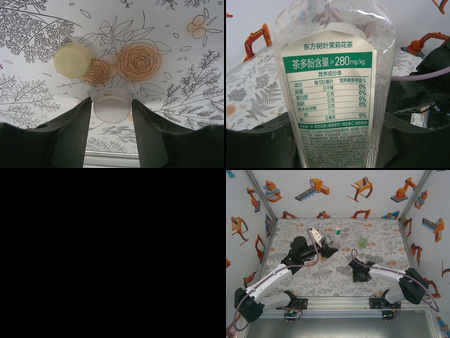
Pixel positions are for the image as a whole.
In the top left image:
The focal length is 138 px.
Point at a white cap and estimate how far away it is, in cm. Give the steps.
Position in the image: (112, 105)
Endpoints: (93, 105), (130, 107)
Size in pixels = √((130 - 93)² + (107 - 105)²) = 37 px
True size ≈ 3.7 cm
Depth = focal length · true size / size in pixels = 138 · 3.7 / 37 = 13.8 cm
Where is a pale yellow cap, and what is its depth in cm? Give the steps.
Position in the image: (72, 60)
Endpoints: (56, 52), (88, 68)
Size in pixels = √((88 - 56)² + (68 - 52)²) = 36 px
True size ≈ 2.9 cm
Depth = focal length · true size / size in pixels = 138 · 2.9 / 36 = 11.1 cm
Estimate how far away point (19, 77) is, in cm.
13.8
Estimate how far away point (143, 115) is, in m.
0.10
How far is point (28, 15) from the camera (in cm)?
10.5
